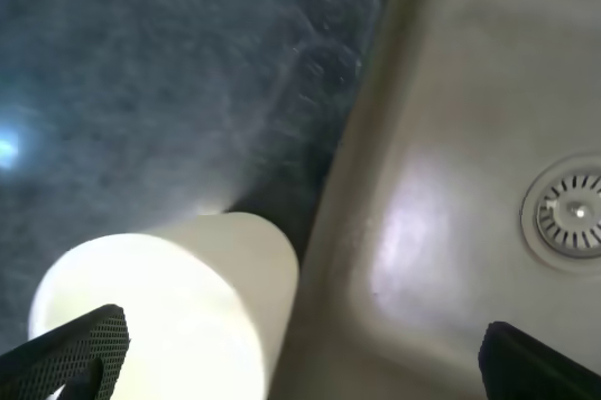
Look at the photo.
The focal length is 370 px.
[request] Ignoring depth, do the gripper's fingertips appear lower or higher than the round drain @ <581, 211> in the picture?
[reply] lower
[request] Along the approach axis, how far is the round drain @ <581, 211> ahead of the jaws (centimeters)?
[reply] 6.8 cm
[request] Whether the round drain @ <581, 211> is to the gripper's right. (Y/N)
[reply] Y
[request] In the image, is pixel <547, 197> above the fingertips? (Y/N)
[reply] Y
